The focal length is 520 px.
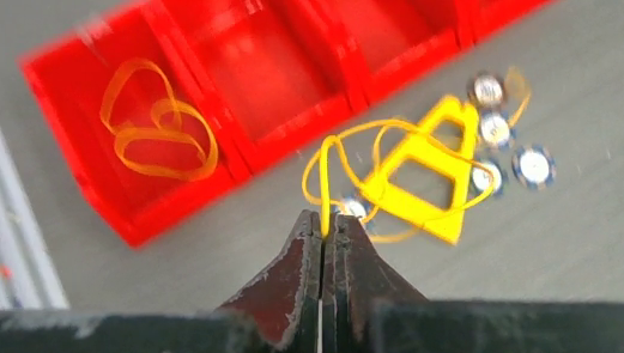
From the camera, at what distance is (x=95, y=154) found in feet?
1.525

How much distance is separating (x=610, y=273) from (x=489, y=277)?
11.1 centimetres

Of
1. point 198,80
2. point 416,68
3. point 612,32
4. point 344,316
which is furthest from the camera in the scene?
point 612,32

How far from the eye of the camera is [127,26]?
1.516 feet

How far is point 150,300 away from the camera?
0.469 m

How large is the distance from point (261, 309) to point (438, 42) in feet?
1.419

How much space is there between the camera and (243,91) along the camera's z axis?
0.511 m

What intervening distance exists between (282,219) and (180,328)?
1.473 feet

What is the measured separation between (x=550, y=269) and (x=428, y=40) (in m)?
0.250

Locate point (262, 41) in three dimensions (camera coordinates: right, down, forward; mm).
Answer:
(-49, -137, 524)

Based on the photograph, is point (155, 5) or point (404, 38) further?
point (404, 38)

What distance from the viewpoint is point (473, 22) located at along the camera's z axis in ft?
1.539

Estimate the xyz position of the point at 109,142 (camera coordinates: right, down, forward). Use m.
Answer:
(-0.192, -0.032, 0.501)

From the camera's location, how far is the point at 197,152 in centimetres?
49.5

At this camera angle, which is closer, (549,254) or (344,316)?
(344,316)

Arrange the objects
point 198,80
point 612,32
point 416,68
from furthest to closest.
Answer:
point 612,32
point 416,68
point 198,80

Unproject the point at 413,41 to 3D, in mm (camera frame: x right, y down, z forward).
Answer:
(104, -138, 517)

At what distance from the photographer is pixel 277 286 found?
91 mm

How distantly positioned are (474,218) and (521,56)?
0.176 metres

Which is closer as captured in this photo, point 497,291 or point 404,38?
point 497,291

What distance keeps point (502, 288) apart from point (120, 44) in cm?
40.9

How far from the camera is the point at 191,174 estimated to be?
19.19 inches

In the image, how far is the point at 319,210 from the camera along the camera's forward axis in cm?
48.1
